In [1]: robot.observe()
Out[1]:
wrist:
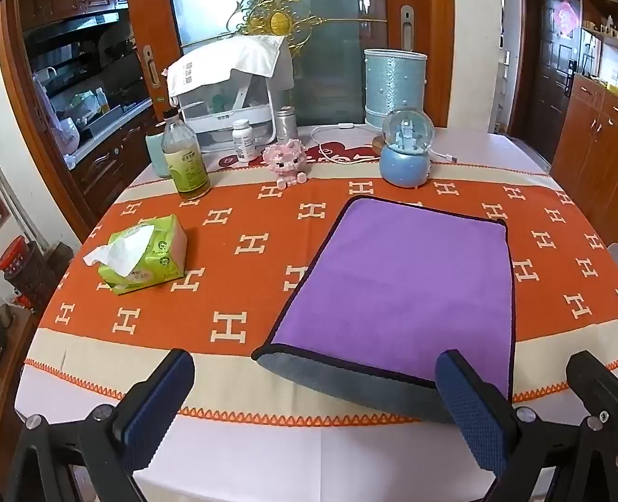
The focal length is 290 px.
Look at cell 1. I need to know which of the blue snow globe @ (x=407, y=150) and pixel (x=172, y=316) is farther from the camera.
the blue snow globe @ (x=407, y=150)

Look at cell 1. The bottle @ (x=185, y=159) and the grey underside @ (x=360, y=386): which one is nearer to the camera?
the grey underside

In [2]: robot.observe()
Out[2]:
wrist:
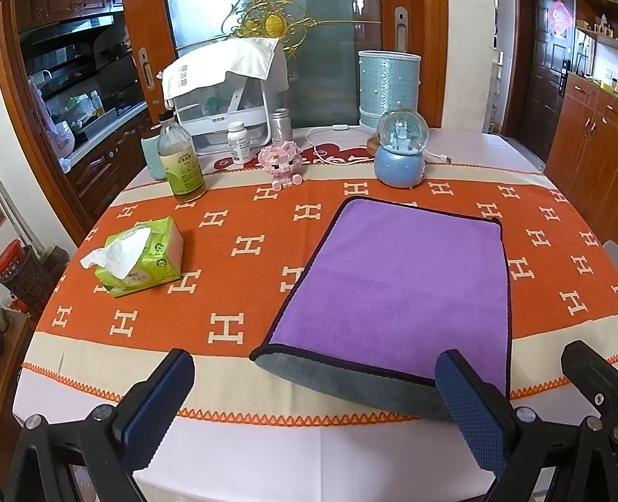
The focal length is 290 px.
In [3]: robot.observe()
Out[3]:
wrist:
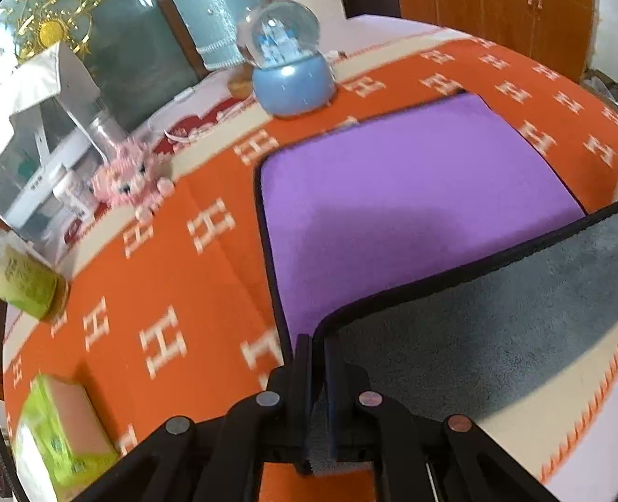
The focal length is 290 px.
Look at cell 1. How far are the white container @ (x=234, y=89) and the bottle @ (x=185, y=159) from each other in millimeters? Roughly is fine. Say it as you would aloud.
two hundred sixty-four millimetres

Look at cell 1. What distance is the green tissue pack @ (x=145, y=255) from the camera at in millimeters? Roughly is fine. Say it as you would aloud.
three hundred sixty-three millimetres

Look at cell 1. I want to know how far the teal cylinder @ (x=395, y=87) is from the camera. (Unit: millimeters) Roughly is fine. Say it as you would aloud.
four hundred ninety-nine millimetres

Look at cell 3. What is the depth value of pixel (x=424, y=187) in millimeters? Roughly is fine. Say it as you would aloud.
two hundred twenty-two millimetres

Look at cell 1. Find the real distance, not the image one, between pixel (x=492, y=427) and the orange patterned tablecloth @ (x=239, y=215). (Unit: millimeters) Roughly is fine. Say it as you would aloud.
four hundred ninety-three millimetres

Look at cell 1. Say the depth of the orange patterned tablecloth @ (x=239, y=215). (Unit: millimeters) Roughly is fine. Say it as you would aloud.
five hundred four millimetres

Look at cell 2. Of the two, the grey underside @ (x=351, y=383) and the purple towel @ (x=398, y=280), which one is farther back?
the purple towel

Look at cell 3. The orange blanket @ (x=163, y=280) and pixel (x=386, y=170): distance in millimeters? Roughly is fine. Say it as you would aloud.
two hundred twenty-seven millimetres

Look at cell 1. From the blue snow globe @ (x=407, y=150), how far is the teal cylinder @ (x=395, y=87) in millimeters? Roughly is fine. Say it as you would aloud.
one hundred fifty-one millimetres

